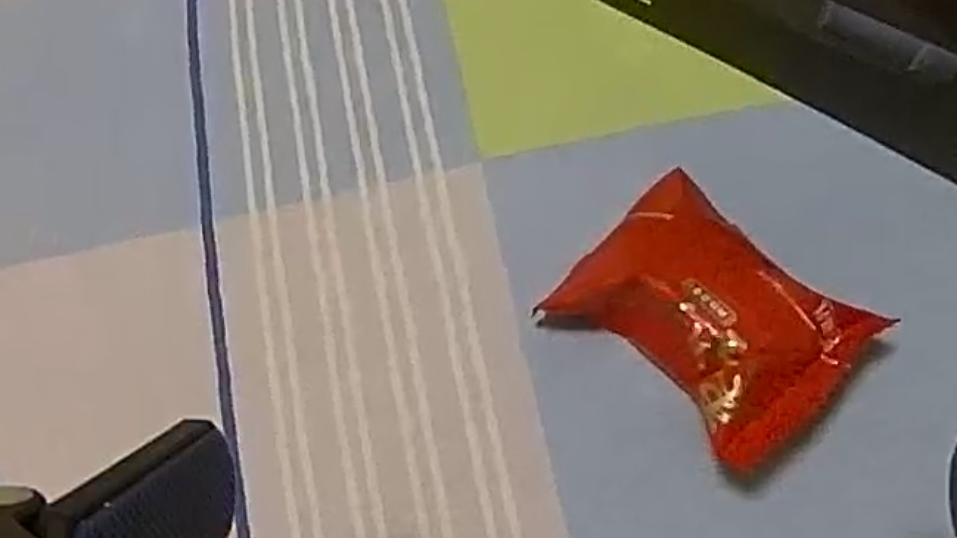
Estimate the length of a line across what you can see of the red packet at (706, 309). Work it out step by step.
Actual span ≈ 6.1 cm
Edge pixels: (611, 231), (825, 408)
Apparent span = √((825 − 611)² + (408 − 231)²) = 278 px
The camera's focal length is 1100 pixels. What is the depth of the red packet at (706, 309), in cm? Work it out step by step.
Depth = focal length × actual span / apparent span = 1100 × 6.1 / 278 = 24.1 cm
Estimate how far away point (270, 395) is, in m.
0.245
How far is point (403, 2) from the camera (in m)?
0.299
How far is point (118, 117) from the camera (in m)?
0.282
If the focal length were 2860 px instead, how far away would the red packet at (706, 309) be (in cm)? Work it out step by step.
Depth = focal length × actual span / apparent span = 2860 × 6.1 / 278 = 62.8 cm
